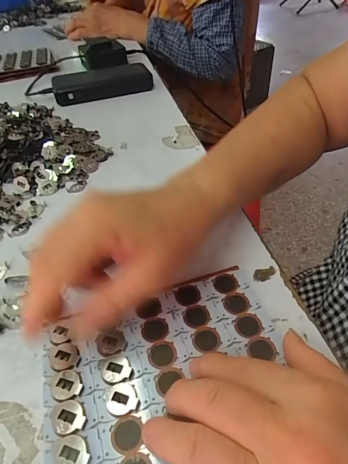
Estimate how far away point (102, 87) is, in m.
0.499
